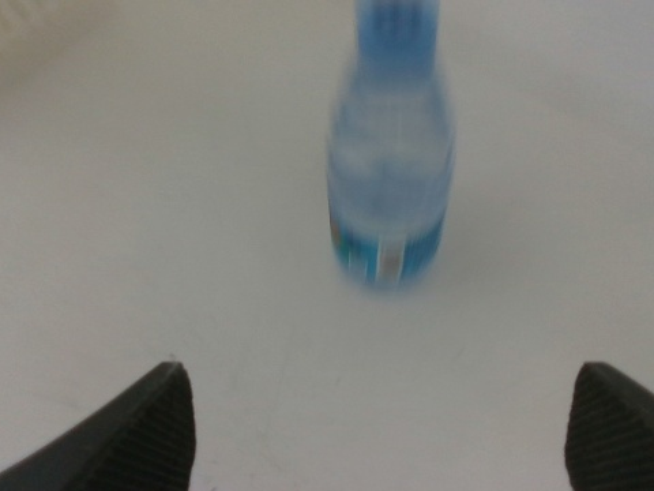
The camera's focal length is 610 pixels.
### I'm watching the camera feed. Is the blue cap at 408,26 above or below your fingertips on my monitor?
Above

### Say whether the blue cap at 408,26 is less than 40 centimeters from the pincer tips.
Yep

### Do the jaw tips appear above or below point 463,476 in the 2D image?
Above

